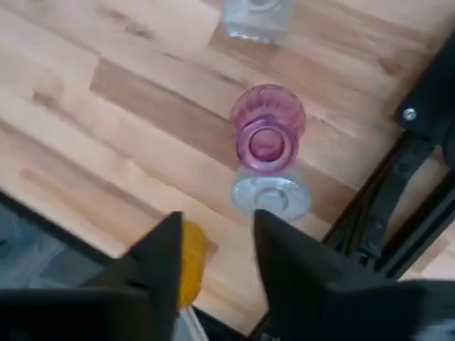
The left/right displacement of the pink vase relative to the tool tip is 41 millimeters to the right.
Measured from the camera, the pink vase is 200 millimeters away.
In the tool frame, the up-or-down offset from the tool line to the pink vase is 14 millimeters up.
